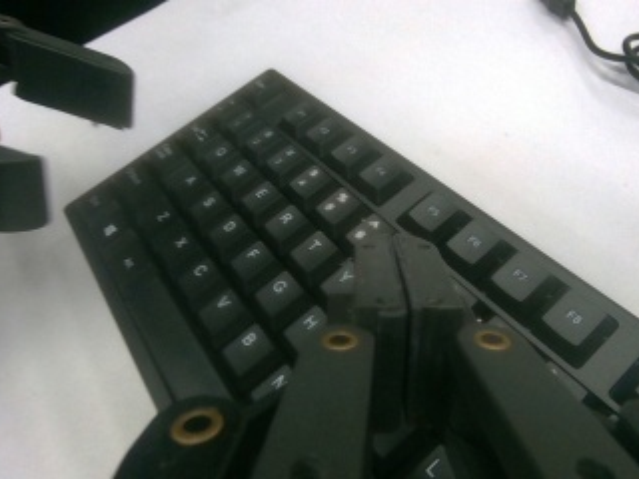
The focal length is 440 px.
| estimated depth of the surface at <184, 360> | 5.9 inches |
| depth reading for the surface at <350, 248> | 6.1 inches |
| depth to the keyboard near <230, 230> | 6.9 inches |
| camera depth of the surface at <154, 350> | 6.2 inches |
